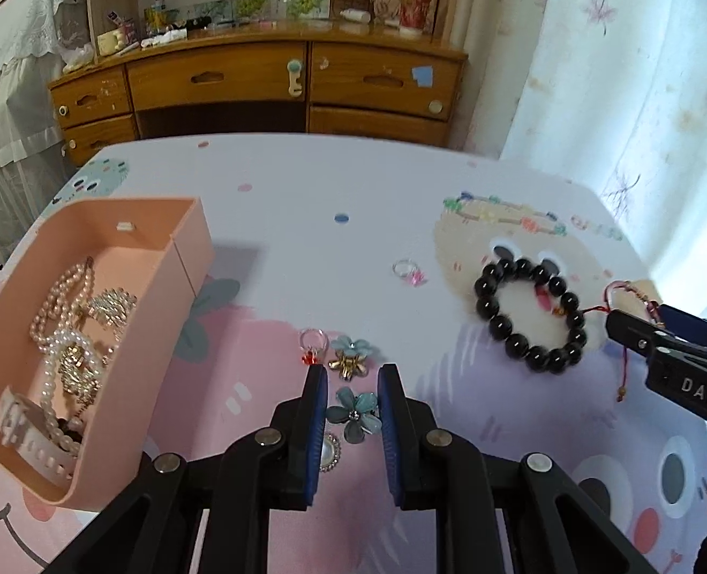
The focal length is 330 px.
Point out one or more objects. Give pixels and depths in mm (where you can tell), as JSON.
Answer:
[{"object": "pink ring", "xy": [409, 272]}, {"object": "pearl brooch", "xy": [329, 454]}, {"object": "pink box", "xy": [151, 336], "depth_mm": 135}, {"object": "red-stone ring", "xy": [313, 344]}, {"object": "blue flower brooch", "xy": [353, 414], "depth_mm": 150}]

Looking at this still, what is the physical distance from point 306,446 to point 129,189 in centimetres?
30.2

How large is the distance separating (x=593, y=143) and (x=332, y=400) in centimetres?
46.2

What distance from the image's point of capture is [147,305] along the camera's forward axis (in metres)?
0.130

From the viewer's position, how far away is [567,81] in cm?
30.1

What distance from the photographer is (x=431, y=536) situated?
114 millimetres

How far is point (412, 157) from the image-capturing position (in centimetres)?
31.6

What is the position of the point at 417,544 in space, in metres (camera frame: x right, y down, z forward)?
(0.029, 0.114, 0.111)

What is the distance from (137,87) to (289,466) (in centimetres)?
94.4

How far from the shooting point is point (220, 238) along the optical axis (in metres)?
0.218

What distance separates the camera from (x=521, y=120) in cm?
38.1

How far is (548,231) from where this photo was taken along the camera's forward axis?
0.865 feet

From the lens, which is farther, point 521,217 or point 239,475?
point 521,217

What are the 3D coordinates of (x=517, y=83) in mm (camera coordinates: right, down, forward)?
(251, -311, 386)

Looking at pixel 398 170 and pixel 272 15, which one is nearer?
pixel 398 170

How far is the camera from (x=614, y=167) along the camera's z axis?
301 mm

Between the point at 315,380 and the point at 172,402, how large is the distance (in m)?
0.094
